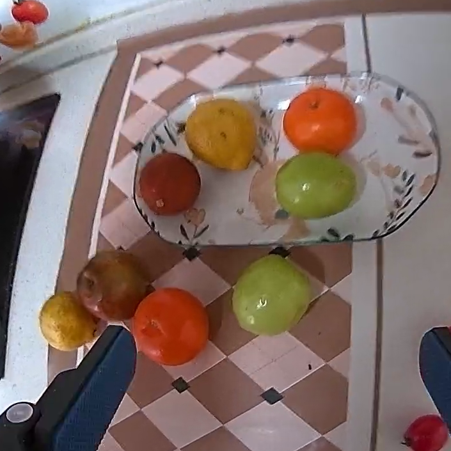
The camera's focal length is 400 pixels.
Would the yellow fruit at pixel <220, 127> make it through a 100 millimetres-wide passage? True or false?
True
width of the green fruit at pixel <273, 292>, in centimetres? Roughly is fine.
6 centimetres
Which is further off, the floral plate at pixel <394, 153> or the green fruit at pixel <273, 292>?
The floral plate
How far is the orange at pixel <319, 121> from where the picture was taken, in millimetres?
302 millimetres
